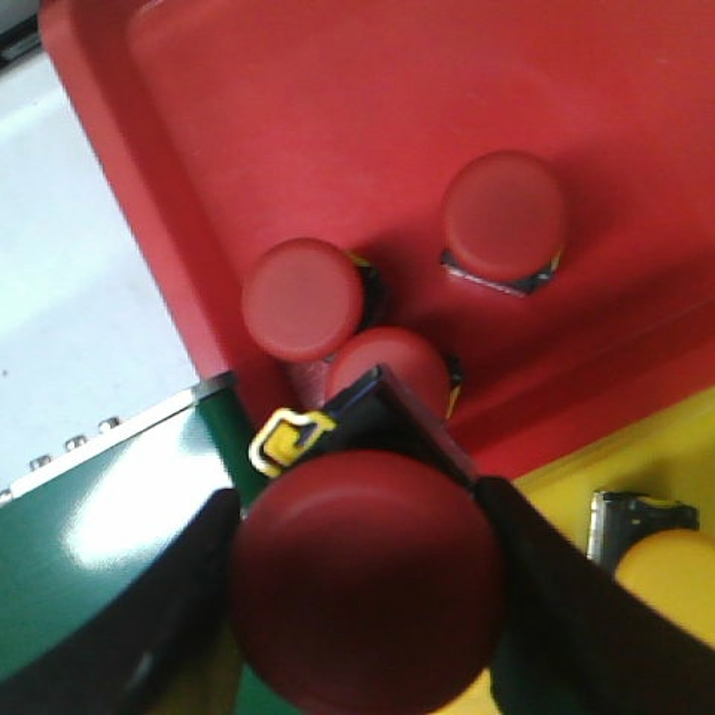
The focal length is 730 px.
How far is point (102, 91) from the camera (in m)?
0.290
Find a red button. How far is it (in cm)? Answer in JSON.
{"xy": [303, 294], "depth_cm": 22.5}
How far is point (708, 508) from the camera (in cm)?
28.1
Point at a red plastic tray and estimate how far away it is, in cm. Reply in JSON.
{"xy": [253, 125], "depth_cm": 30.9}
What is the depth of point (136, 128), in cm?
29.7
